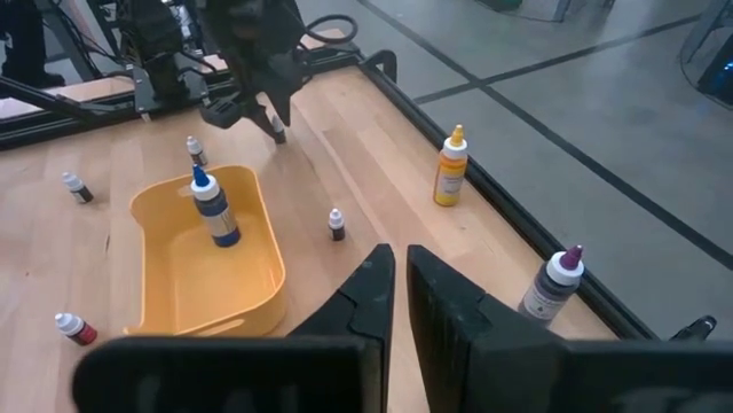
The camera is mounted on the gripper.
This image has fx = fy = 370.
left or right to line up w/ the small bottle @ <556, 285>?
Answer: Pretty sure it's right.
Teleop check — nudging the hand 60 cm forward, would it still be short of the yellow bottle @ <454, 154>? Reply YES or NO.
Answer: NO
Advance the TCP 10 cm along its approach direction: would it remain short of the small bottle @ <556, 285>? Reply YES or NO.
Answer: YES
